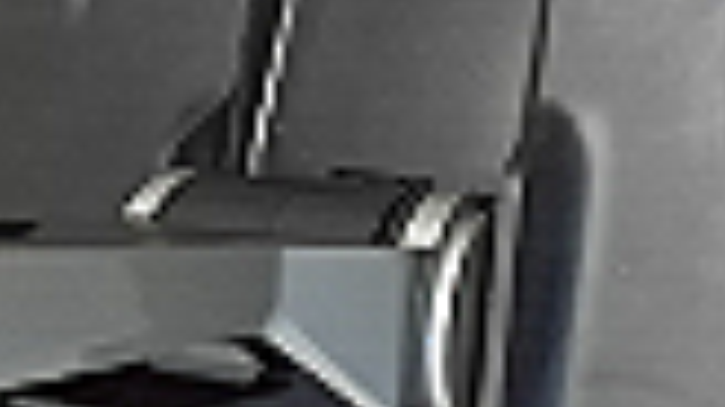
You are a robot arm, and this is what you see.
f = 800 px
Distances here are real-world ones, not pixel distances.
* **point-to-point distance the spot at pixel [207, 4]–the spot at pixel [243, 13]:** 2.6 centimeters
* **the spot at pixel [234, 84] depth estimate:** 51.4 centimeters
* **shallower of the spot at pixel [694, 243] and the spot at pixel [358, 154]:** the spot at pixel [694, 243]
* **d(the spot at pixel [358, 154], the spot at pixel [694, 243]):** 21.3 centimeters
